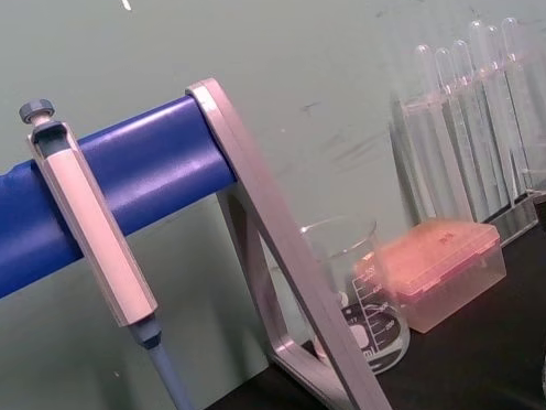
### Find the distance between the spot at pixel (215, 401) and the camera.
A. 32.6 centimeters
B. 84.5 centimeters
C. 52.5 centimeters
C

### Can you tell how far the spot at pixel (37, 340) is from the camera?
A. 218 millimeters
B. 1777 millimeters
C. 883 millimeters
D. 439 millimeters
D

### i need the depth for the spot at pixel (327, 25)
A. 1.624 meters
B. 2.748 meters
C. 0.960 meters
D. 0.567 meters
D

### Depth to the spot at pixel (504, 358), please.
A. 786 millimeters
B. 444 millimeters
B

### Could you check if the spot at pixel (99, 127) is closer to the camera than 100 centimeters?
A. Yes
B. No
A

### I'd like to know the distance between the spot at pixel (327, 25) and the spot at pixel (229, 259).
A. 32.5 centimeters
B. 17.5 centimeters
A

